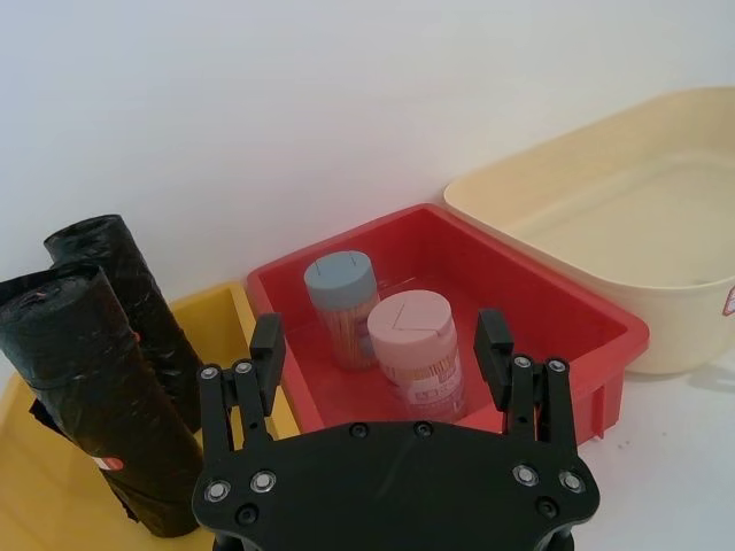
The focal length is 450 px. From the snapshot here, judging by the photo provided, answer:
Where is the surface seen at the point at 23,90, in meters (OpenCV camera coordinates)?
(-0.213, -0.116, 0.278)

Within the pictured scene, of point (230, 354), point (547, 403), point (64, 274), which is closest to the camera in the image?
point (547, 403)

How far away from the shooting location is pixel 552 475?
0.345ft

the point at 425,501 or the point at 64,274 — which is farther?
the point at 64,274

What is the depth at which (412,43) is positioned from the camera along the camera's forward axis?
379mm

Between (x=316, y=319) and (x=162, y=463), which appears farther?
(x=316, y=319)

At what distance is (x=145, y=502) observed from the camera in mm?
248

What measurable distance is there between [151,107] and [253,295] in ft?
0.502

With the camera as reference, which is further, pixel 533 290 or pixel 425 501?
pixel 533 290

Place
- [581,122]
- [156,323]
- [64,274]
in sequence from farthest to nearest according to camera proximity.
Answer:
[581,122] > [156,323] > [64,274]

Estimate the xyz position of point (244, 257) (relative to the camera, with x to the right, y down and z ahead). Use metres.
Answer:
(-0.102, -0.016, 0.376)

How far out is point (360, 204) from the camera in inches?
16.02

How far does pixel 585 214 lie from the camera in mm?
488

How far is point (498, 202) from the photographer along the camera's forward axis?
46.2cm

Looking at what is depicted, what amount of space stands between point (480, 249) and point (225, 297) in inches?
8.07

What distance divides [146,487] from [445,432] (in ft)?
0.667

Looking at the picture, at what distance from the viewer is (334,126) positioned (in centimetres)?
37.4

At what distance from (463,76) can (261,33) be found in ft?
0.605

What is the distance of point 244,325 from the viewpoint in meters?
0.318

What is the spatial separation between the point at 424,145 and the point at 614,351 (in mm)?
255

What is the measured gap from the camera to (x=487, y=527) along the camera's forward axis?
9.4 centimetres

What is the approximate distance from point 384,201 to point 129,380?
0.264m

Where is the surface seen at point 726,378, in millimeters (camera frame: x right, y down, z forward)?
(233, 66, 289)
